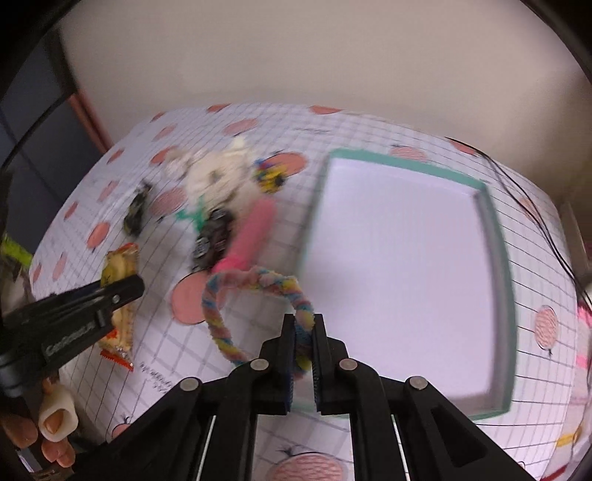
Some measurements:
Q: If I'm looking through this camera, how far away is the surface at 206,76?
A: about 43.6 centimeters
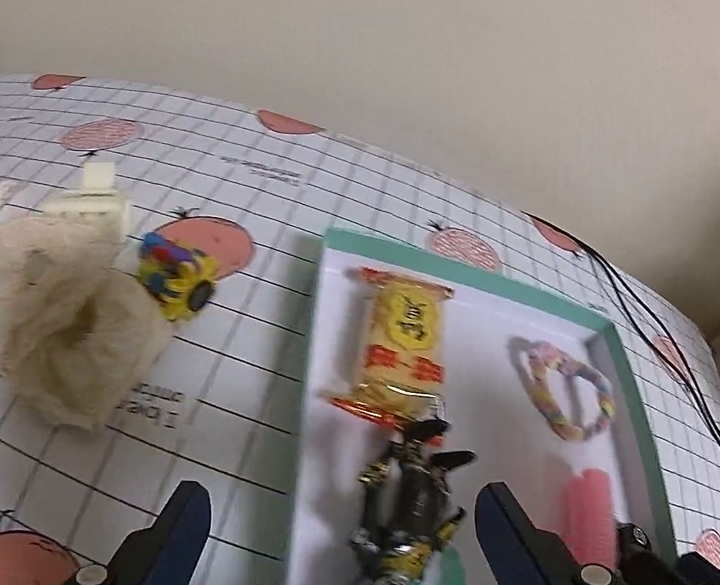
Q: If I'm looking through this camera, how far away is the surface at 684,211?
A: about 42.7 centimeters
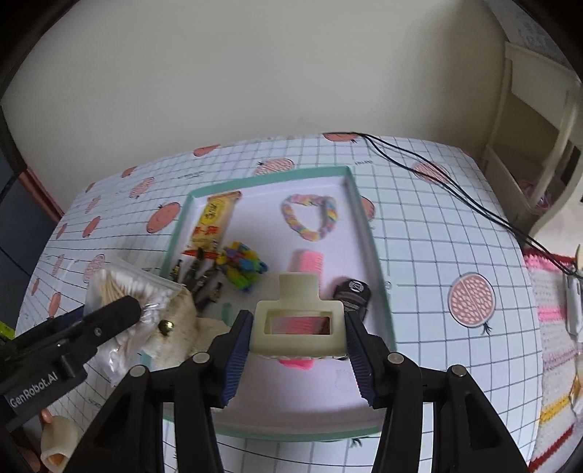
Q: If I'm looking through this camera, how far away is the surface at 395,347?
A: about 14.9 centimeters
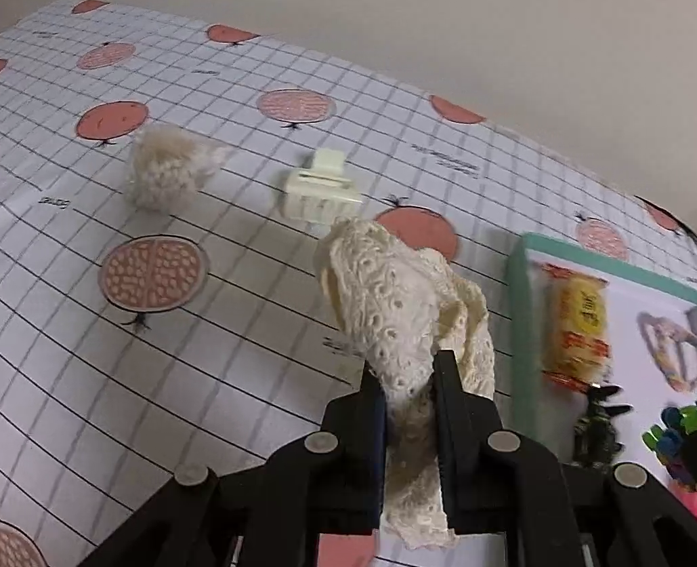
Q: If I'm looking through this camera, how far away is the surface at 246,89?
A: about 37.0 centimeters
